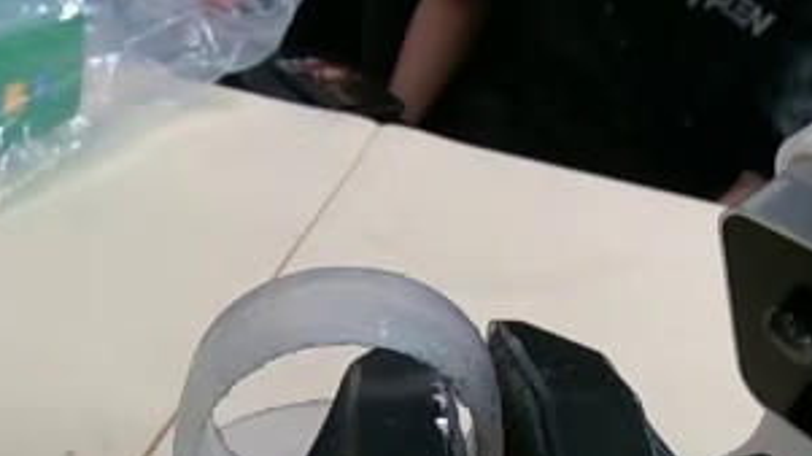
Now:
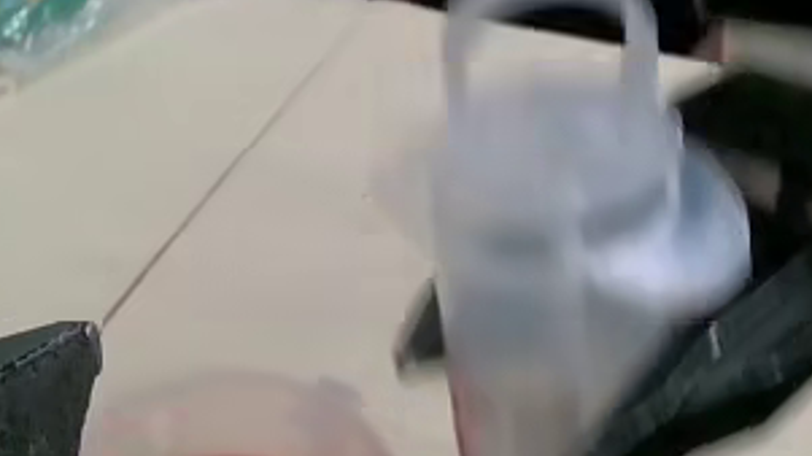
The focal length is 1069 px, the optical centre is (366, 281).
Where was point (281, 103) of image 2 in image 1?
[291, 247]
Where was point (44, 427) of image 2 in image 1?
on the gripper
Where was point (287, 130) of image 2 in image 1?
hidden
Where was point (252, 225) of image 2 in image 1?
[266, 405]
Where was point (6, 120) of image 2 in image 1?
out of view
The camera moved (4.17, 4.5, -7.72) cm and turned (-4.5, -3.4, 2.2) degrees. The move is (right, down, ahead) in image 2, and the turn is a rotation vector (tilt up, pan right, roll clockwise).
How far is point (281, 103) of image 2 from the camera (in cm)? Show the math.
In image 1: (291, 247)
Lens distortion: small
Corrected for the turn = (291, 247) rotated by (4.5, 3.4, -2.2) degrees = (351, 164)
Disparity in x = 351 - 281 = 70 px
Pixels from centre = 351 - 366 = -15 px
Depth = (focal length × move right - pixels from centre × move ahead) / disparity = (1069 × 4.17 - (-15) × (-7.72)) / 70 = (4457.73 - 115.8) / 70 = 4341.93 / 70 = 62.0 cm
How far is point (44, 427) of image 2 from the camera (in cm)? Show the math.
In image 1: it moves with the camera, so can't triangulate
Depth by eye ≈ 8.9 cm
